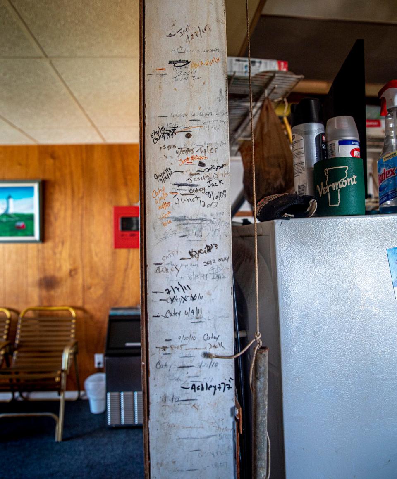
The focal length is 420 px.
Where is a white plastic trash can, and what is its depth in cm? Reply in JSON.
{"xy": [96, 392], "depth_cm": 293.0}
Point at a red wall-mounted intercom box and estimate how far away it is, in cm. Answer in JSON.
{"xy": [126, 226], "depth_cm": 328.6}
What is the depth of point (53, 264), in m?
3.267
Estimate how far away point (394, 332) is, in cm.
129.3
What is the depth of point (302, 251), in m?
1.289
